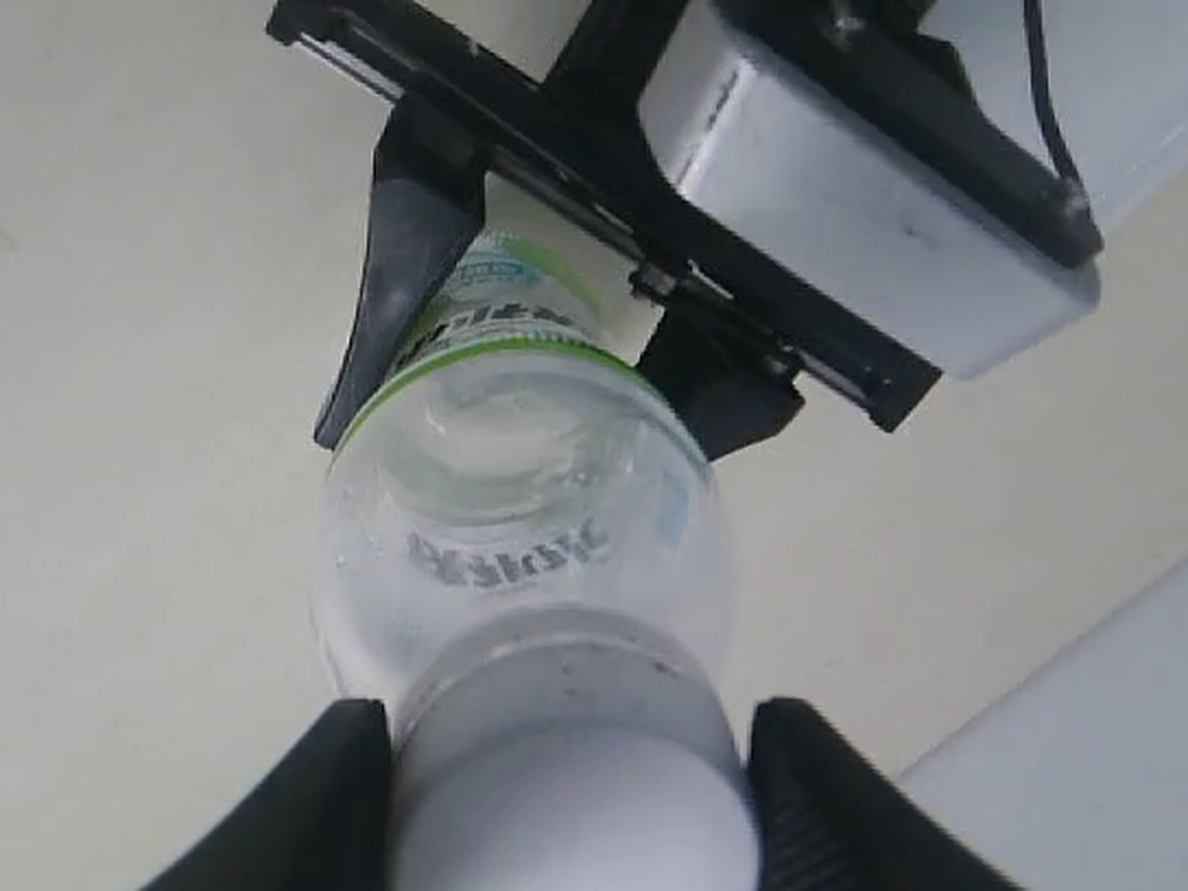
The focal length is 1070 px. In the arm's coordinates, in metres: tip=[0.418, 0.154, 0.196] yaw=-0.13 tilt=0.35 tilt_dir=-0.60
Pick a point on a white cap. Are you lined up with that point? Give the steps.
White cap: pixel (575, 861)
Spot straight below the gripper: (378, 351)
Error right in the image ≈ -0.006 m (measured in the arm's xy plane; from this camera angle, the point appears right of the landing spot)
Error up in the image ≈ 0.009 m (measured in the arm's xy plane; from this camera angle, the point appears below the landing spot)
Image right, in the arm's axes = (cos(yaw), sin(yaw)) = (cos(-0.13), sin(-0.13)) = (0.992, -0.130)
Image up, in the arm's axes = (-sin(yaw), cos(yaw)) = (0.130, 0.992)
Move = error right * image right + error up * image up = -0.006 * (0.992, -0.130) + 0.009 * (0.130, 0.992) = (-0.005, 0.010) m
New position = tip + move = (0.418, 0.154) + (-0.005, 0.010) = (0.413, 0.164) m
Distance to move = sqrt((-0.005)^2 + 0.010^2) = 0.011 m
Lined up (within 0.02 m)? 0.011 < 0.02, so yes
